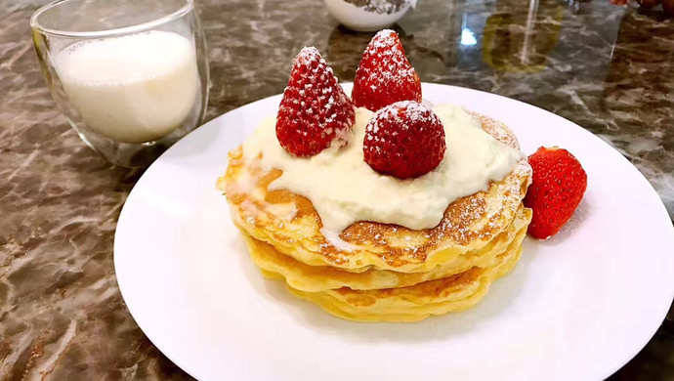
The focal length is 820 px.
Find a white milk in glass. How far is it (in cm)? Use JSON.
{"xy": [131, 83], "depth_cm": 39.6}
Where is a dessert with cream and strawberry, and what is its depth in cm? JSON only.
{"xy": [379, 191], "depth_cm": 32.7}
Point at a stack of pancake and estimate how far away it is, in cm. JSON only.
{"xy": [382, 250], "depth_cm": 31.7}
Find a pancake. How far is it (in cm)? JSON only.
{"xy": [369, 236], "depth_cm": 32.3}
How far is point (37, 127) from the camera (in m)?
0.479
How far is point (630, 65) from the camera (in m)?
0.549
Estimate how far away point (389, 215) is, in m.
0.321
